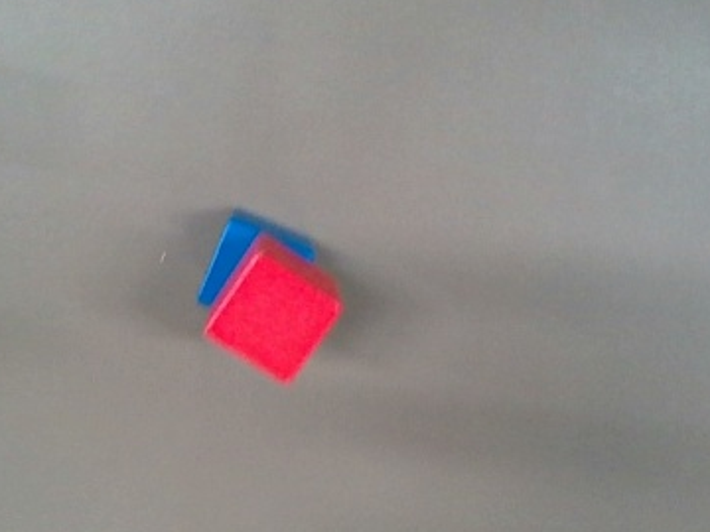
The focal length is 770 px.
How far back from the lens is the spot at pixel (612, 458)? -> 48.7 centimetres.
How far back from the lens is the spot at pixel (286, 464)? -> 46.9 centimetres.
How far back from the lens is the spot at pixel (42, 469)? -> 45.6 centimetres.
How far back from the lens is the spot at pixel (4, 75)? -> 41.3 centimetres.
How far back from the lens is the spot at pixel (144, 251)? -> 43.7 centimetres.
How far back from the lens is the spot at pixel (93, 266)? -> 43.6 centimetres.
